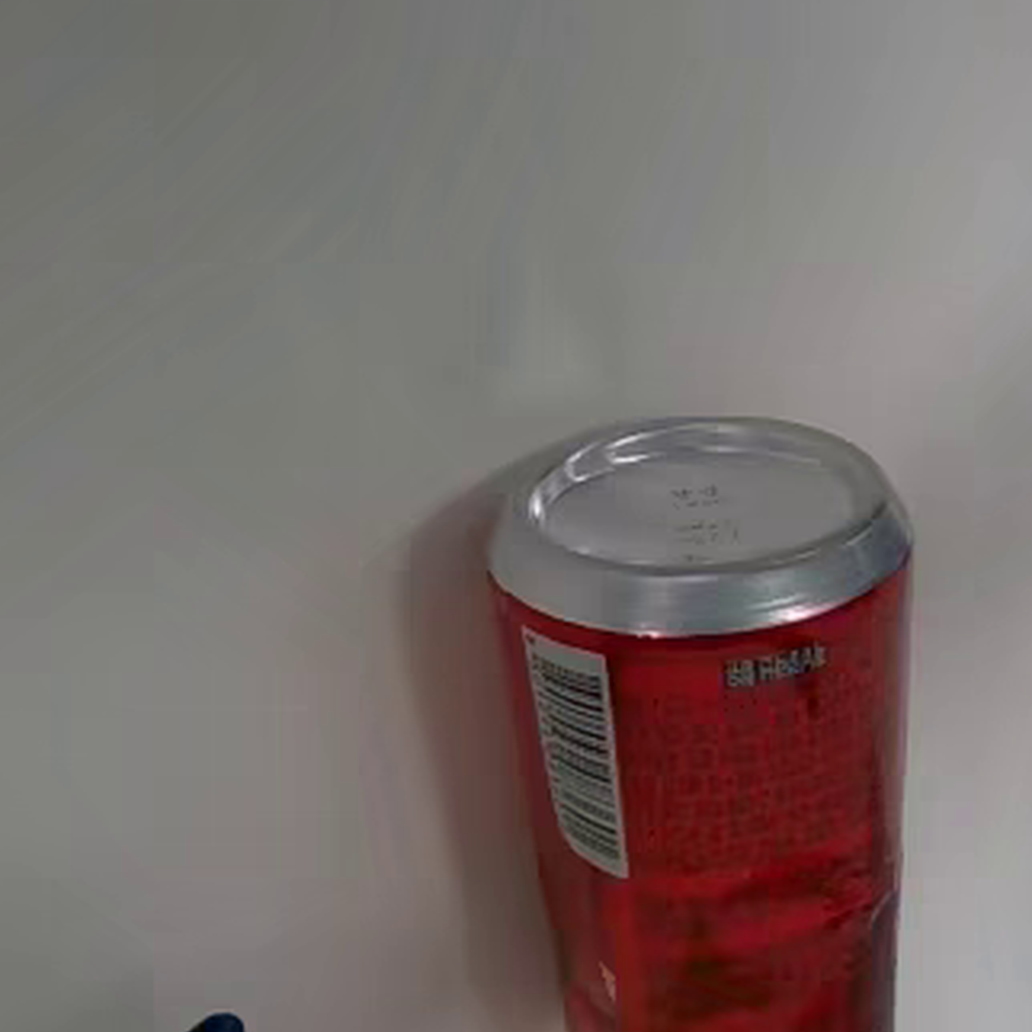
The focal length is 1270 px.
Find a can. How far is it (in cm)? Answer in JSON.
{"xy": [703, 677], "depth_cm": 13.6}
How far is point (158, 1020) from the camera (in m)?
0.156
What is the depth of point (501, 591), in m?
0.145
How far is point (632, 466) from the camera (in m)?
0.164
